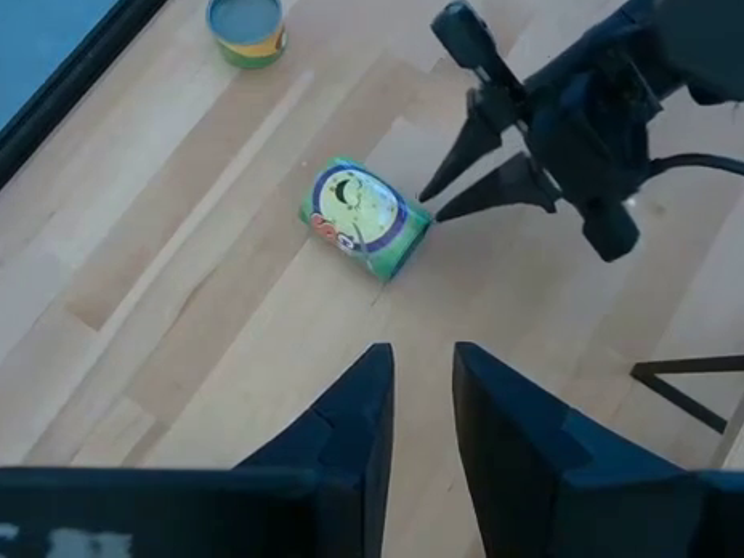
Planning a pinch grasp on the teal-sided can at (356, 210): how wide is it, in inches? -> About 2.3 inches, judging by the image.
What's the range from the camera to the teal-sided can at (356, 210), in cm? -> Close to 37.1 centimeters.
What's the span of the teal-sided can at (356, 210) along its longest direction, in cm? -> around 8.7 centimeters
